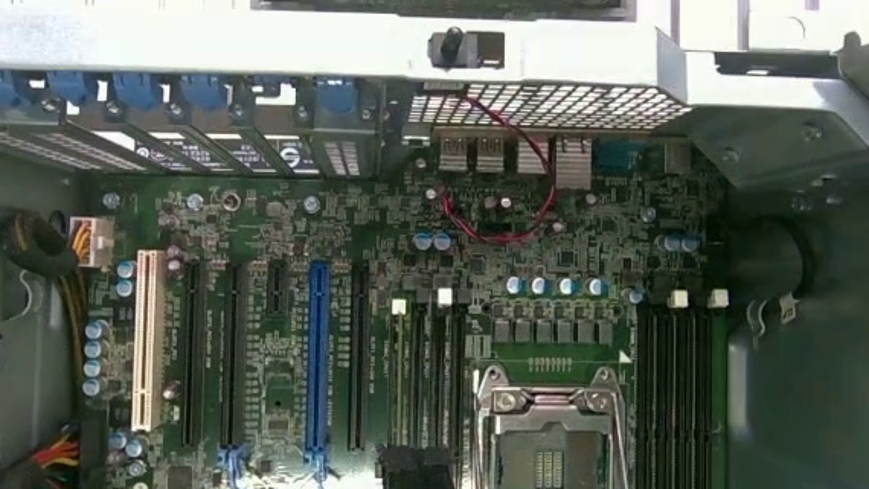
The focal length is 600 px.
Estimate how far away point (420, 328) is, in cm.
30.1
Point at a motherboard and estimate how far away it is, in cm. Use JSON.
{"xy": [287, 329], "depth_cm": 30.2}
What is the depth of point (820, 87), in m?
0.174
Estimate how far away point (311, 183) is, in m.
0.305
